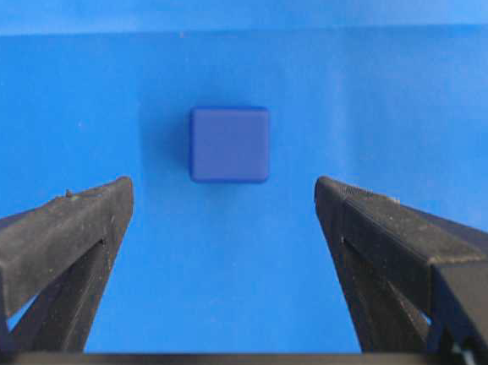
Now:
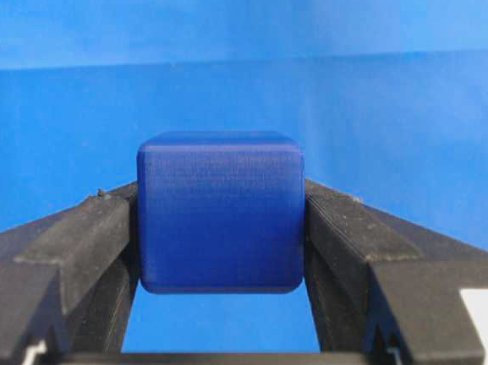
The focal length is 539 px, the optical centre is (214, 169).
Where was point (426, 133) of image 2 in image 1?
[463, 117]
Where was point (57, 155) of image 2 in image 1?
[53, 134]
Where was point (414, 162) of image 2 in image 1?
[448, 149]
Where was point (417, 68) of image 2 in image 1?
[459, 42]
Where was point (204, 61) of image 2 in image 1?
[218, 30]
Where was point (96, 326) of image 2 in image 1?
on the gripper
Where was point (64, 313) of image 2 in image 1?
on the gripper
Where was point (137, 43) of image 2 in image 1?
[142, 7]
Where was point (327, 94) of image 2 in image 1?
[356, 70]
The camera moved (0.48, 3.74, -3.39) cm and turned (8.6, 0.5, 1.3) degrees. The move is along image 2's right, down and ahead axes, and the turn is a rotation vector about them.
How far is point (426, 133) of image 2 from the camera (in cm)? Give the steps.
Match in image 1: (463, 117)
Lens distortion: small
With the camera's turn undone = (463, 117) rotated by (-8.6, -0.5, -1.3) degrees = (456, 193)
Shift in y = 193 − 133 = 60 px
Pixels from centre = 193 − 169 = 24 px
Depth = (focal length × move down − pixels from centre × move ahead) ÷ shift = (539 × 3.74 − 24 × (-3.39)) ÷ 60 = (2015.86 − (-81.36)) ÷ 60 = 2097.22 ÷ 60 = 35.0 cm
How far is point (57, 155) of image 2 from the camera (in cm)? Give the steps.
Match in image 1: (53, 134)
Lens distortion: small
With the camera's turn undone = (53, 134) rotated by (-8.6, -0.5, -1.3) degrees = (48, 219)
Shift in y = 219 − 155 = 64 px
Pixels from centre = 219 − 169 = 50 px
Depth = (focal length × move down − pixels from centre × move ahead) ÷ shift = (539 × 3.74 − 50 × (-3.39)) ÷ 64 = (2015.86 − (-169.5)) ÷ 64 = 2185.36 ÷ 64 = 34.1 cm
